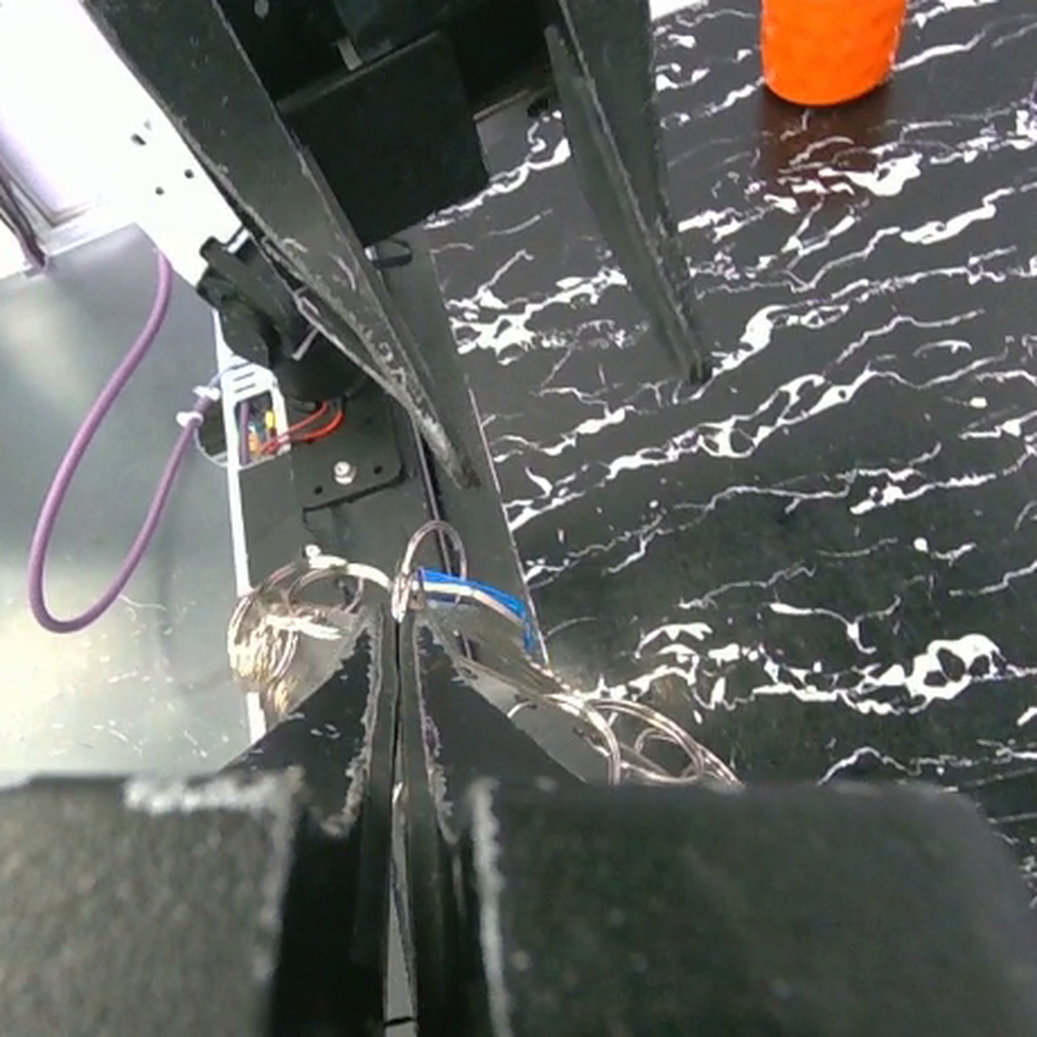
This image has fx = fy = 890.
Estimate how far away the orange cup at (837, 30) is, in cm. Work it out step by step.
Actual size ≈ 8.1 cm
Edge pixels: (763, 30), (900, 30)
Size in pixels = 900 − 763 = 137 px
Distance from the camera = focal length × actual size ÷ size in pixels = 890 × 8.1 ÷ 137 = 52.6 cm
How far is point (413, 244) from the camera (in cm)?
64.7
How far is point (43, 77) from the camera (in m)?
0.436
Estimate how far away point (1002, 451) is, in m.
0.446
